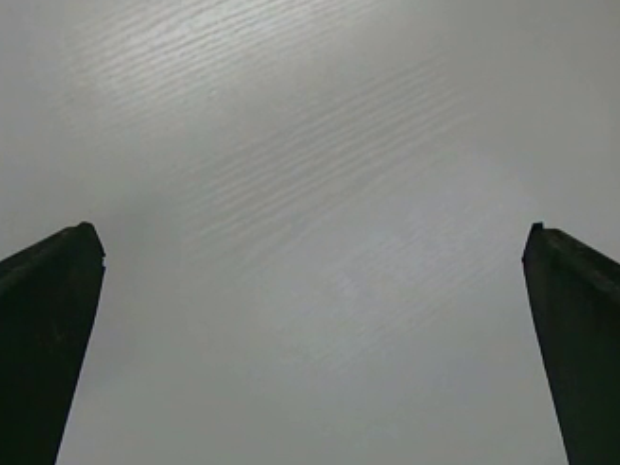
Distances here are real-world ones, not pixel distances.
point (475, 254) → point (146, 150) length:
187 mm
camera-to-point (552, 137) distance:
415 mm
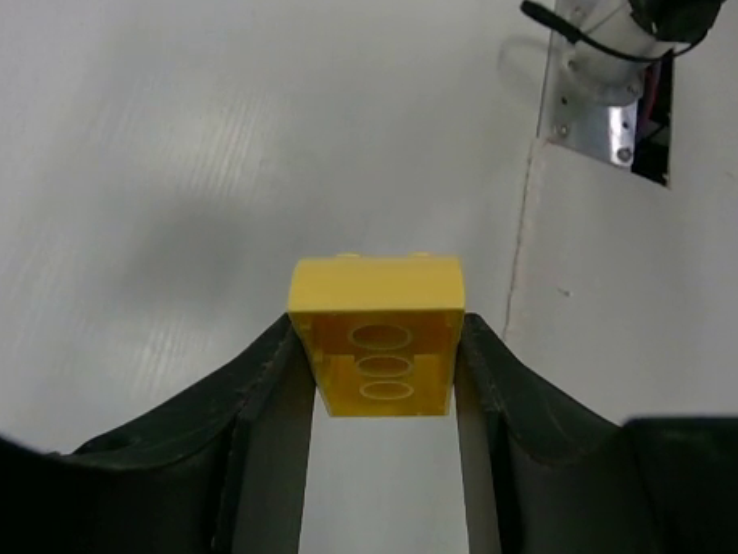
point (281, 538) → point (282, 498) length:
7 mm
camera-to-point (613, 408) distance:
451 mm
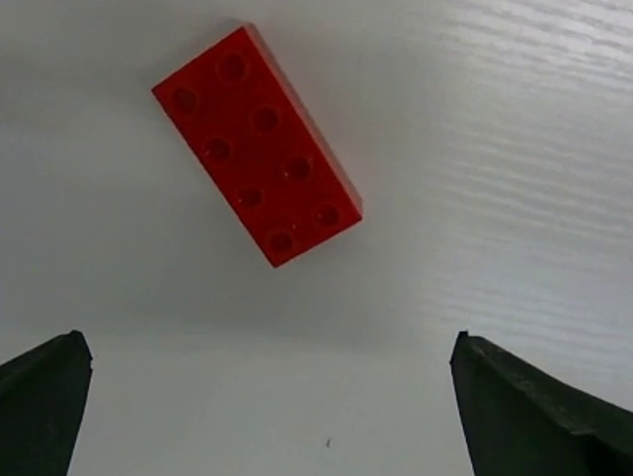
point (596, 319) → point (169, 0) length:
170 mm
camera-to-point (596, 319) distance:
216 mm
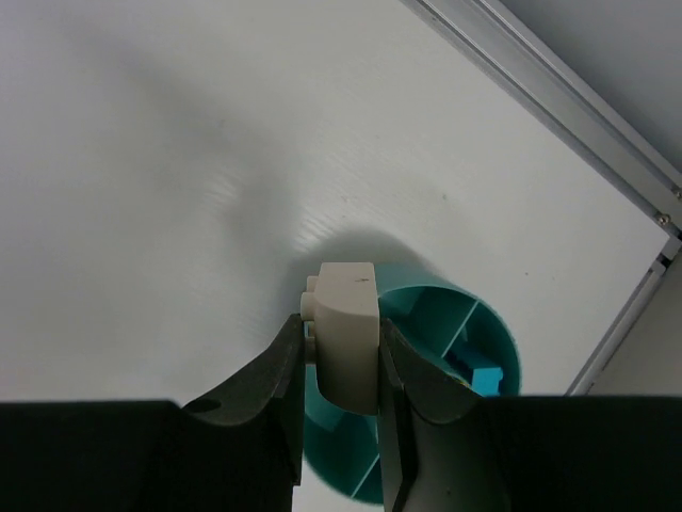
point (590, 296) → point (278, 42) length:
342 mm
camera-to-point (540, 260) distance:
366 mm
